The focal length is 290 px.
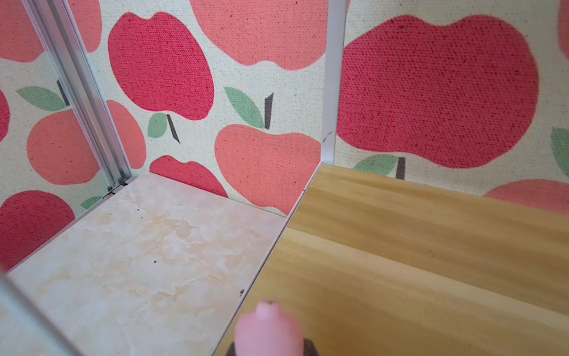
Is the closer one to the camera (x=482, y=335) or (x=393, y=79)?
(x=482, y=335)

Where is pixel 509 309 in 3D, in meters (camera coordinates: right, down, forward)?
(0.111, 0.061, 0.149)

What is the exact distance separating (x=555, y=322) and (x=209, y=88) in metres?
0.382

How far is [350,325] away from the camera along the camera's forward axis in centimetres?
14.4

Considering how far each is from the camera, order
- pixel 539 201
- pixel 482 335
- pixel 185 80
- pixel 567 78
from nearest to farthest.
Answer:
1. pixel 482 335
2. pixel 567 78
3. pixel 539 201
4. pixel 185 80

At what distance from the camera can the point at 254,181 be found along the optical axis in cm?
44.3

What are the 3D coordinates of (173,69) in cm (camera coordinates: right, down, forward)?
(-15.4, -13.9, 40.0)

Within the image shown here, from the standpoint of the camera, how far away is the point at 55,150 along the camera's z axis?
1.533ft

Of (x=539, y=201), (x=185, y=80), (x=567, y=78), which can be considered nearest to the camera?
(x=567, y=78)

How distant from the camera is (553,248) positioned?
0.178 meters

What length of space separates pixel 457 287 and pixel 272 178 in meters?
0.293

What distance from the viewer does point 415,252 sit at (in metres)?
0.177

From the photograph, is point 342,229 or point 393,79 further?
point 393,79

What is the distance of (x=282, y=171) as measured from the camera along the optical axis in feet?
1.350

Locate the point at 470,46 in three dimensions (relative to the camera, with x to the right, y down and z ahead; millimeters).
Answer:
(158, -105, 263)

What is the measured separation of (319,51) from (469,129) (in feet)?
0.540

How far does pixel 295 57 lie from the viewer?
327 millimetres

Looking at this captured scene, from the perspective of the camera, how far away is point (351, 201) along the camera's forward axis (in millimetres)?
215

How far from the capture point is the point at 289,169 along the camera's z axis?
40.5cm

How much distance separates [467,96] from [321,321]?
9.63 inches

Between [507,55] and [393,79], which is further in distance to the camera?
[393,79]

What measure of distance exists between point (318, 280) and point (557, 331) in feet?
0.364

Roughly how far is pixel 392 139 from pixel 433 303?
206 millimetres
